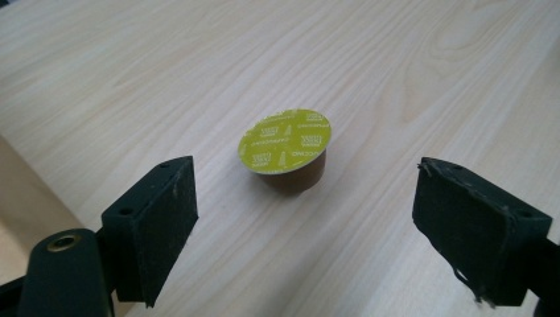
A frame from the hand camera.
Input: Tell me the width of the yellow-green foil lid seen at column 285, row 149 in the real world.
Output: The yellow-green foil lid seen at column 285, row 149: about 5.3 cm.
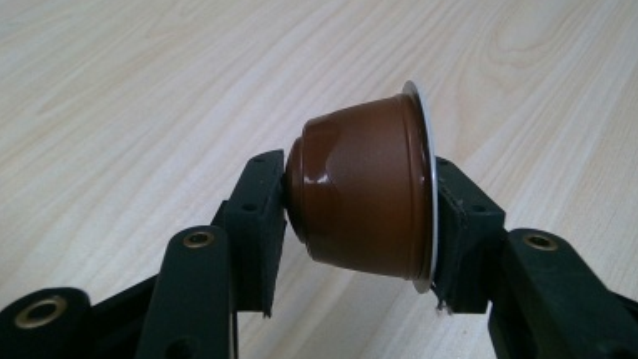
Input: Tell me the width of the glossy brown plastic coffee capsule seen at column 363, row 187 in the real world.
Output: The glossy brown plastic coffee capsule seen at column 363, row 187: about 3.6 cm.
